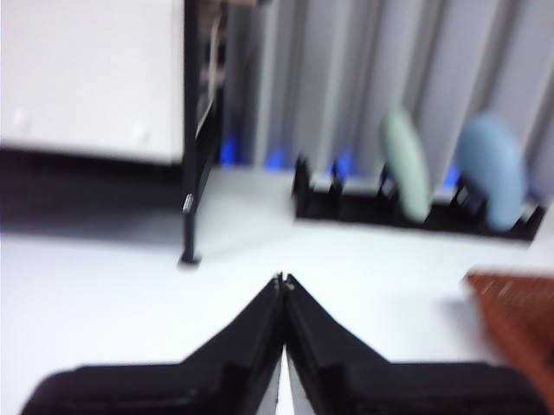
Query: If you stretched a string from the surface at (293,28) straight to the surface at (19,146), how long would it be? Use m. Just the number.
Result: 0.515
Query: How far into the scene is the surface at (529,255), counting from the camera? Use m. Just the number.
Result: 0.625
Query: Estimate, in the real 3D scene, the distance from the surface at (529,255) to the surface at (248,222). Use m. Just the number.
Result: 0.445
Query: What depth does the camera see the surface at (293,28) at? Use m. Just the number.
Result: 0.734
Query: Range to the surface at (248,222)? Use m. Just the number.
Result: 0.606
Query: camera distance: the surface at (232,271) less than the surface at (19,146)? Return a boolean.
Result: False
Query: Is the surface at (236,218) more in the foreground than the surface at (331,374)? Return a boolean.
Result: False
